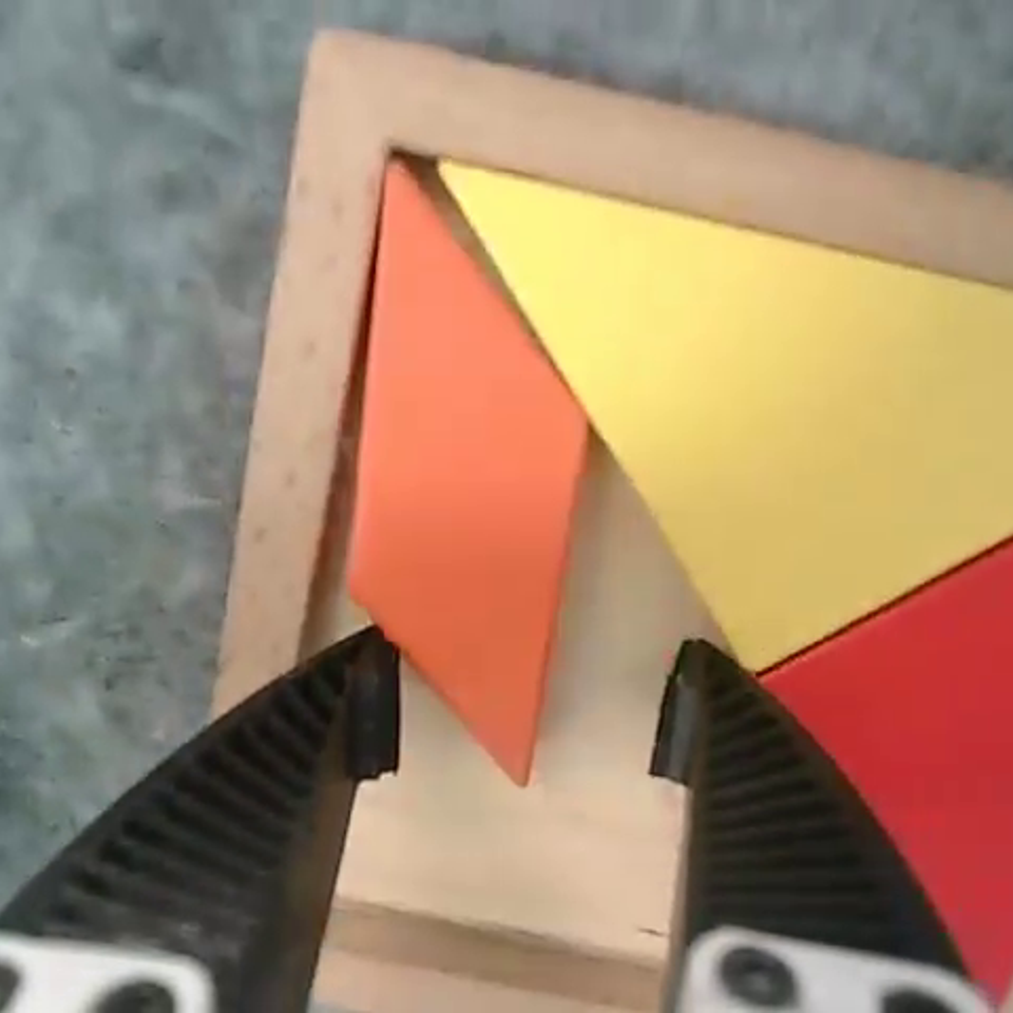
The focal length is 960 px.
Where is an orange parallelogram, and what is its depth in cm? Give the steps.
Location: (452, 465)
Edges: (358, 463), (579, 483)
Size in the image = sqrt((579 - 358)^2 + (483 - 463)^2) = 222 px
Actual size ≈ 2.7 cm
Depth = focal length * actual size / size in the image = 960 * 2.7 / 222 = 11.7 cm
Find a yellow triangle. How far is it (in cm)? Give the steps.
Location: (792, 380)
Edges: (715, 613), (800, 243)
Size in the image = sqrt((800 - 715)^2 + (613 - 243)^2) = 380 px
Actual size ≈ 4.3 cm
Depth = focal length * actual size / size in the image = 960 * 4.3 / 380 = 10.9 cm
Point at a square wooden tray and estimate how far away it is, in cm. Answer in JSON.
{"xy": [285, 423], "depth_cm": 11.6}
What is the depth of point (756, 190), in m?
0.104
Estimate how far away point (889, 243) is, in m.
0.104
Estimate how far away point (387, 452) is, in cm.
11.5
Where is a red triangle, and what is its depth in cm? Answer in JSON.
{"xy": [959, 718], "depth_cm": 11.3}
